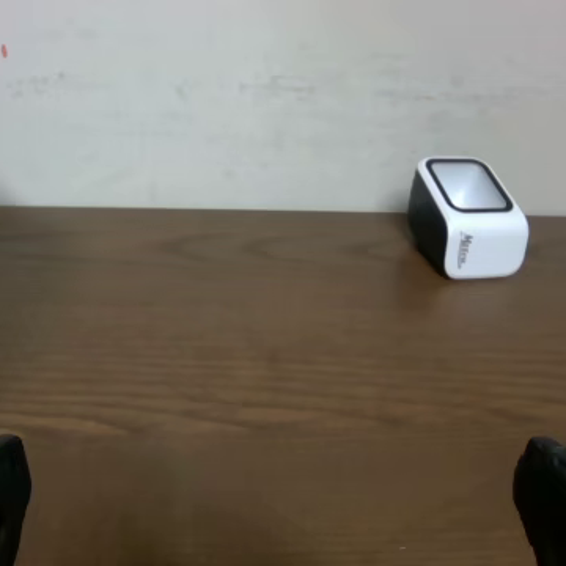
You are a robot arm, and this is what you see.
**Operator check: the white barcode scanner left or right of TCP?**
right

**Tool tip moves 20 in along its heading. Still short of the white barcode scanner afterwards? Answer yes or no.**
no

